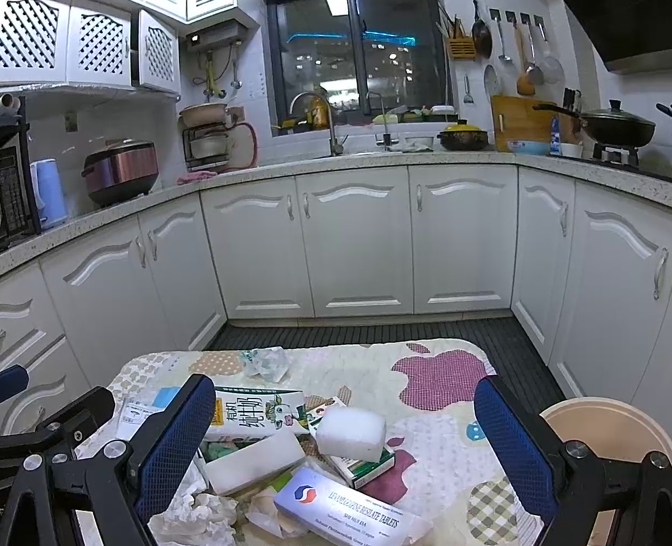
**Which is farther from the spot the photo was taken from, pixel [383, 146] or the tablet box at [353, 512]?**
pixel [383, 146]

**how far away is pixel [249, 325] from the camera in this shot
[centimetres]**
about 163.4 cm

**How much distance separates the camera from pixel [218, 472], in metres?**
about 0.231 m

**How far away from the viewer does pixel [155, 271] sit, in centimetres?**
about 109.0 cm

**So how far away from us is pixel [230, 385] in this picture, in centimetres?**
about 43.6 cm

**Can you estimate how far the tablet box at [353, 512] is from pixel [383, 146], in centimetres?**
about 167.1 cm

